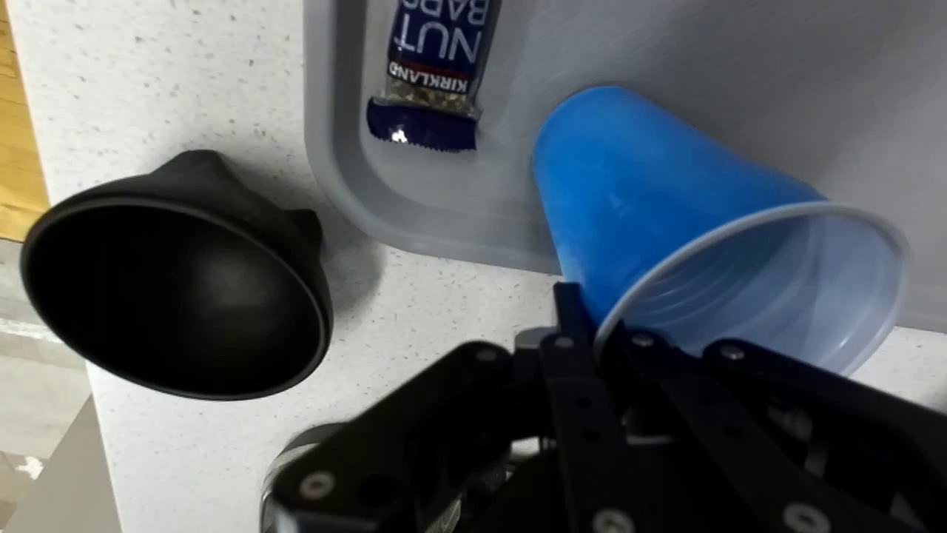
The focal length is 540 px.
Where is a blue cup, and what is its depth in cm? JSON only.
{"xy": [650, 184], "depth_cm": 14.9}
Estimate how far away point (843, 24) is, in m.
0.209
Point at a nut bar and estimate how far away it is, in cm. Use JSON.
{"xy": [436, 67], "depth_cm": 20.1}
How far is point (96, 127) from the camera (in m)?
0.240
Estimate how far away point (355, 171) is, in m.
0.243
